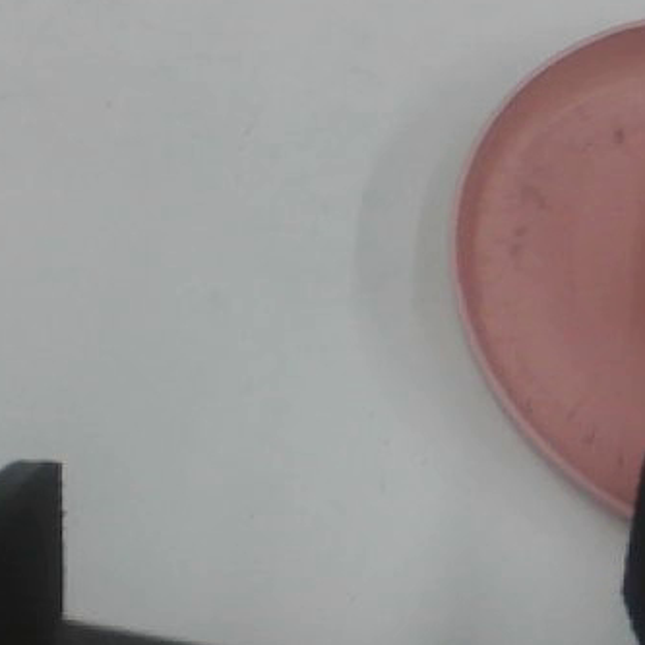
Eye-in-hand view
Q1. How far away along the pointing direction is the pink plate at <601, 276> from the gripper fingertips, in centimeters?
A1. Roughly 23 cm.

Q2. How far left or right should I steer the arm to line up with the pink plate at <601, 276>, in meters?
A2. 0.10 m right.

